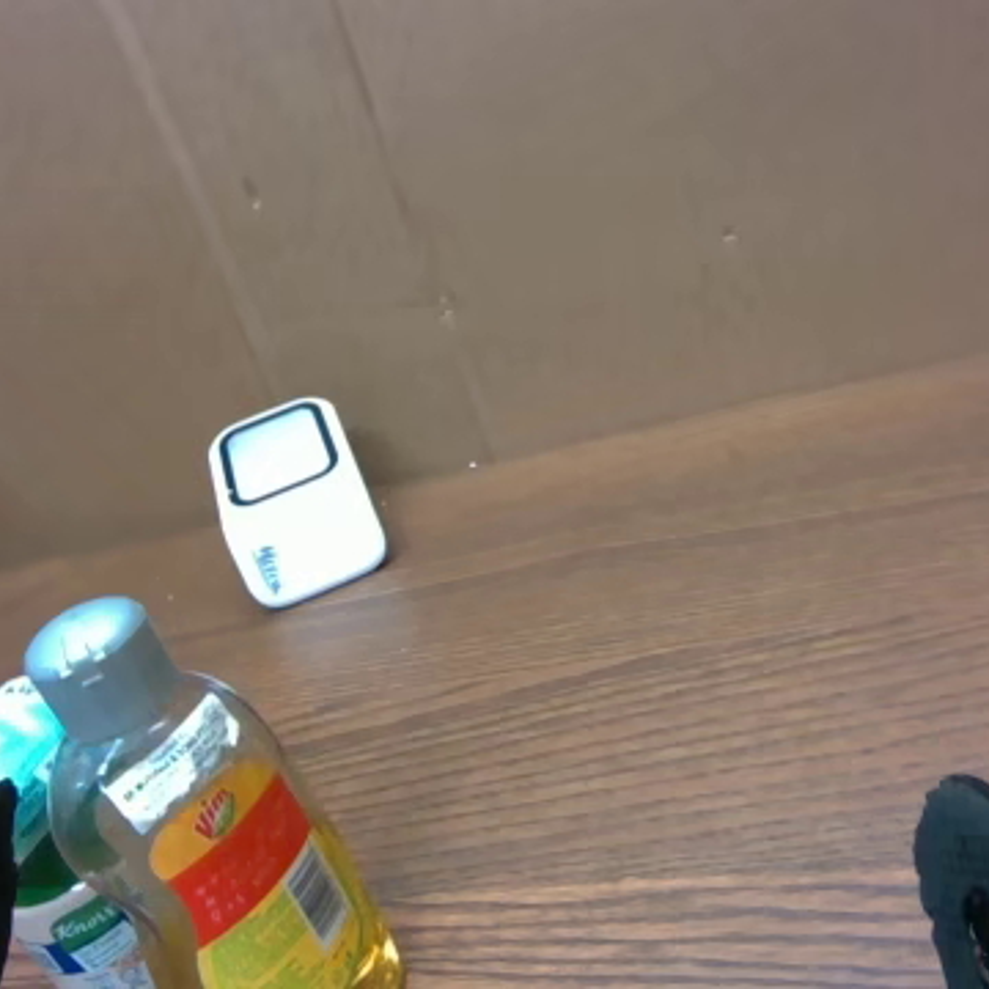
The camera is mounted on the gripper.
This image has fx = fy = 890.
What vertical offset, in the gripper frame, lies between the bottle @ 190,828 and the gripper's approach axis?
Just 10.1 centimetres down.
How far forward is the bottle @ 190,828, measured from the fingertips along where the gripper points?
9.8 centimetres more.
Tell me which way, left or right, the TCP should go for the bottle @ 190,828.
The bottle @ 190,828? left.
